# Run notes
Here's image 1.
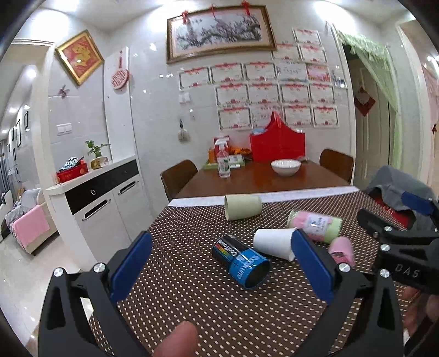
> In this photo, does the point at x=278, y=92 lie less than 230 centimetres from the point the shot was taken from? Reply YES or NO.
YES.
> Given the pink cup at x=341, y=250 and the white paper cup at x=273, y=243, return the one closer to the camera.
pink cup
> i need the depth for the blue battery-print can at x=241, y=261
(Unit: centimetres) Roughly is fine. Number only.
27
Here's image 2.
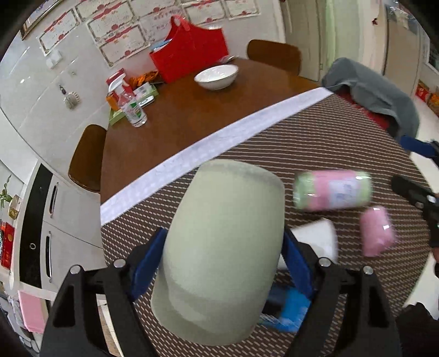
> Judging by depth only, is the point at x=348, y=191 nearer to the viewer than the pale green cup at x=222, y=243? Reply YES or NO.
NO.
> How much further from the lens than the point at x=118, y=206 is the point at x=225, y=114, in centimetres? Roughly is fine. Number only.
8
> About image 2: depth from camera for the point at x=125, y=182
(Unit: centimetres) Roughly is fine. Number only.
43
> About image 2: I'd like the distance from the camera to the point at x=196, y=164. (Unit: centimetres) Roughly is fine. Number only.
39
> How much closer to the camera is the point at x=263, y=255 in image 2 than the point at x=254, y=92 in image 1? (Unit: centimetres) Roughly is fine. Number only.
115
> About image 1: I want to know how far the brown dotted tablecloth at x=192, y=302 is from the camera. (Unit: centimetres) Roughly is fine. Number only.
25
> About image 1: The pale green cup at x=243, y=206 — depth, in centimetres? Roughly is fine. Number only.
49
